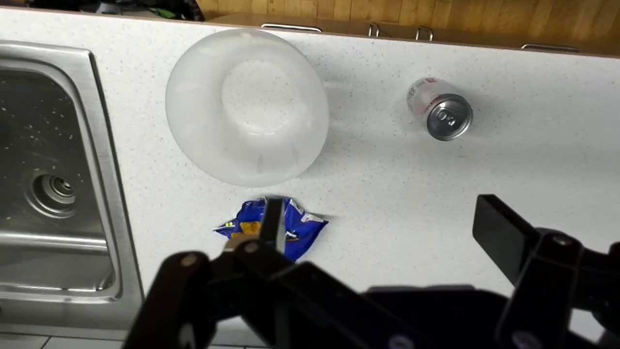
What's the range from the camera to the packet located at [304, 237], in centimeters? 61.3 centimeters
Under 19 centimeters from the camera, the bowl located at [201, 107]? no
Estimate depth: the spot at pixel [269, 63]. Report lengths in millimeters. 489 millimeters
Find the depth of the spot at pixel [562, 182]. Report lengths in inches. 22.1 inches
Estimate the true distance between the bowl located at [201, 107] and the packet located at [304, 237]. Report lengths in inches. 10.8 inches
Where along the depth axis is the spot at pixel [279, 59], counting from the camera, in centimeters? 48.2 centimeters
